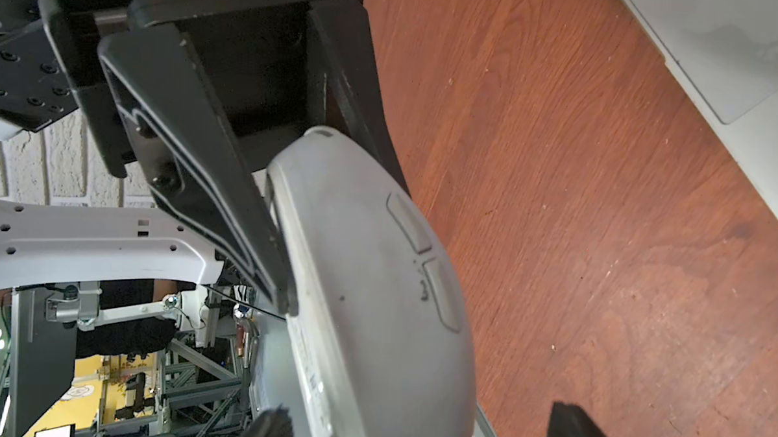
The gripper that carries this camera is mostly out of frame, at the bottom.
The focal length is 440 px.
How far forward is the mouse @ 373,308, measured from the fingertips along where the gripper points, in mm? approx. 9 mm
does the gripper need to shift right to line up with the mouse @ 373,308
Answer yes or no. no
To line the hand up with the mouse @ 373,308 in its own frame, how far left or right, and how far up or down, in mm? 11 mm to the left; 26 mm up
